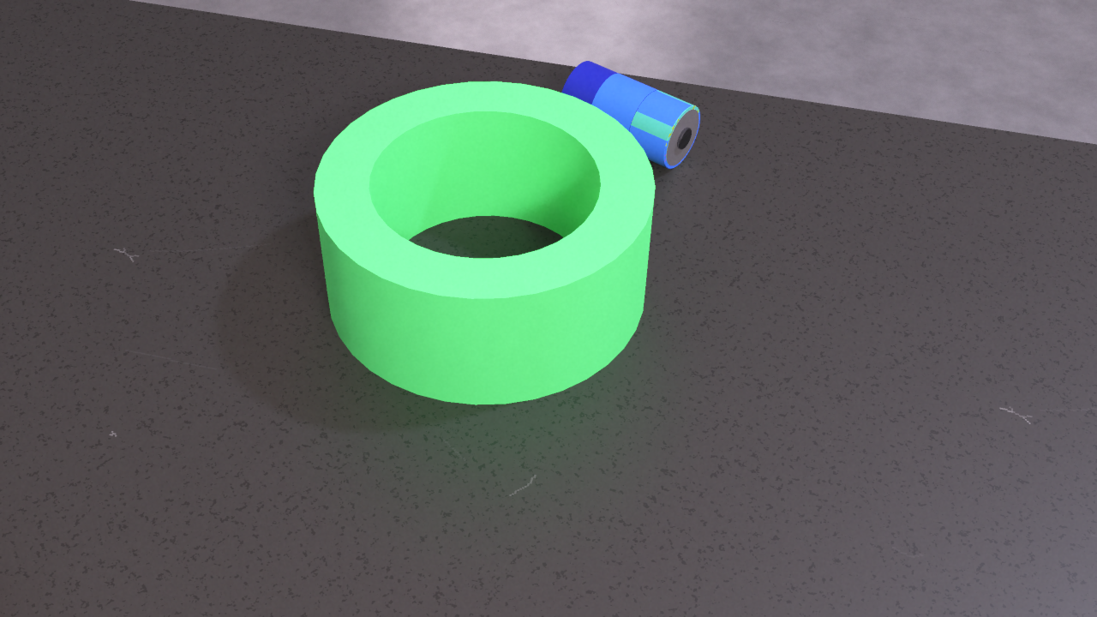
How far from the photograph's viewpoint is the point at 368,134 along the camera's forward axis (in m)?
0.451

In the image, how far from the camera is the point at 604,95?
20.13 inches

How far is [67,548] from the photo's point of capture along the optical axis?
38.7 cm

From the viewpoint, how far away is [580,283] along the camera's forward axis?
0.403 metres

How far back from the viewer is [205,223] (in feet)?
1.605

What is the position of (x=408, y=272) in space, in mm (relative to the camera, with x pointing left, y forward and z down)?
(43, 403, -11)

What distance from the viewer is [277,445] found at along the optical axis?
415 millimetres

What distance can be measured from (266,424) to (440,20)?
4.789 ft

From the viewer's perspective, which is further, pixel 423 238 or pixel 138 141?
pixel 138 141

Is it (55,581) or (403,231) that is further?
(403,231)

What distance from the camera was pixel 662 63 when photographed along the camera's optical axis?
1.751m

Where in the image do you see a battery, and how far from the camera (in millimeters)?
(638,110), 505 millimeters

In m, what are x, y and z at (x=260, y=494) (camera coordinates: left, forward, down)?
(0.087, 0.401, 0.057)

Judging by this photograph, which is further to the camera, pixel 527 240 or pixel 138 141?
pixel 138 141

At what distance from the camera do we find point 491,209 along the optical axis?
493 millimetres

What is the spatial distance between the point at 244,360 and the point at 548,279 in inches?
4.39

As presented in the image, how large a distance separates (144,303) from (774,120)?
0.258 m
